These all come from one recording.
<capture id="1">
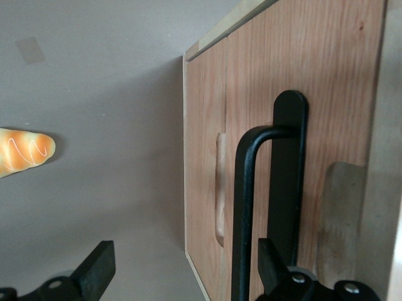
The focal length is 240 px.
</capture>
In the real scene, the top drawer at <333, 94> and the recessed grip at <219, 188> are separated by 163mm, point to point.
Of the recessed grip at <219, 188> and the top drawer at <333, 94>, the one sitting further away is the recessed grip.
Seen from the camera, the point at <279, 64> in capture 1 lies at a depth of 156mm.
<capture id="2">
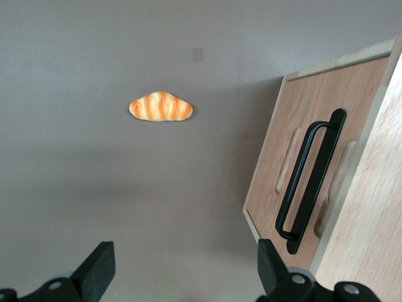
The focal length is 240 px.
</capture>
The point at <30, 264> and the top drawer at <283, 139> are 684mm apart.
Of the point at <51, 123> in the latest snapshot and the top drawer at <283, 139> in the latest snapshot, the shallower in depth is the top drawer at <283, 139> in the latest snapshot.
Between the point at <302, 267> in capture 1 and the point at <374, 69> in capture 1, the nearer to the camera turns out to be the point at <374, 69> in capture 1.
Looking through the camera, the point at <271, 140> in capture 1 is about 165mm away.
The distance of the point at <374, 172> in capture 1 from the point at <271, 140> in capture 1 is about 72mm.
